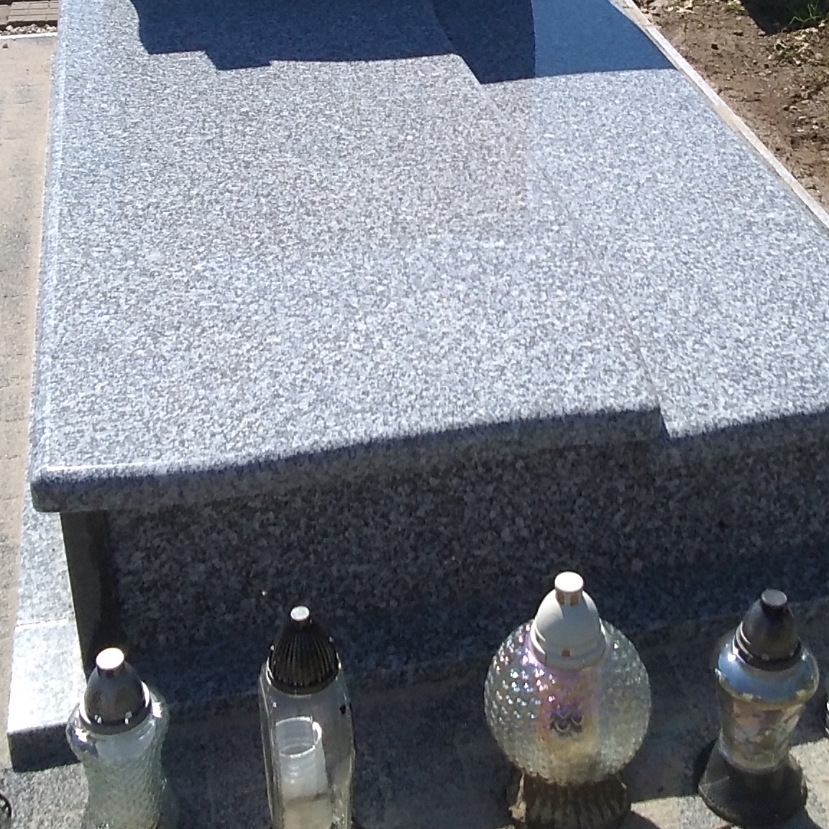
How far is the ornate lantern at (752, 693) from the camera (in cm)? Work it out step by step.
Edges: (774, 589), (747, 828)
Real size: about 27.1 cm
Apparent size = sqrt((774 - 747)^2 + (828 - 589)^2) = 241 px
Focal length: about 1510 px
Distance = focal length * real size / apparent size = 1510 * 27.1 / 241 = 169.8 cm
